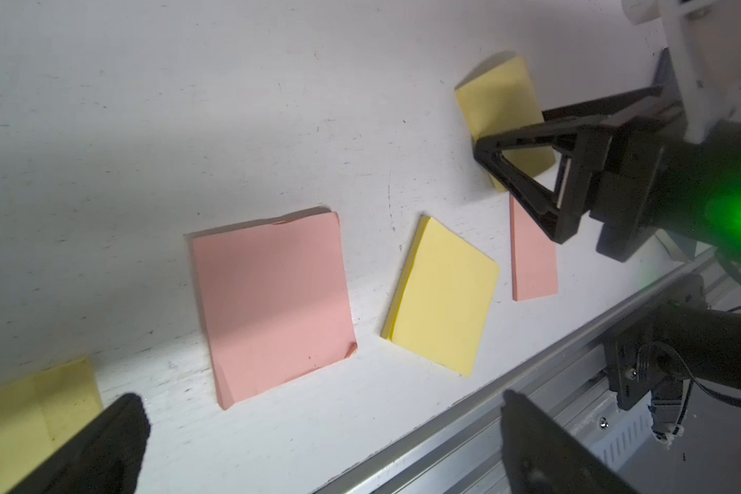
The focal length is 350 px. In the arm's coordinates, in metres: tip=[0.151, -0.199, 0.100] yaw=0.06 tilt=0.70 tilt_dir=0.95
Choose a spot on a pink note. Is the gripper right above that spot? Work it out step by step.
Pink note: at (272, 280)
Going straight down, the gripper lands at: (248, 332)
Error right in the image ≈ 0.011 m
Error up in the image ≈ 0.022 m
Image right, in the arm's axes = (cos(yaw), sin(yaw)) = (cos(0.06), sin(0.06)) = (0.998, 0.060)
Image up, in the arm's axes = (-sin(yaw), cos(yaw)) = (-0.060, 0.998)
Move = error right * image right + error up * image up = 0.011 * (0.998, 0.060) + 0.022 * (-0.060, 0.998) = (0.010, 0.023) m
New position = tip + move = (0.151, -0.199) + (0.010, 0.023) = (0.161, -0.176) m
Distance to move = sqrt(0.010^2 + 0.023^2) = 0.025 m
Lined up (within 0.02 m)? 0.025 >= 0.02, so no
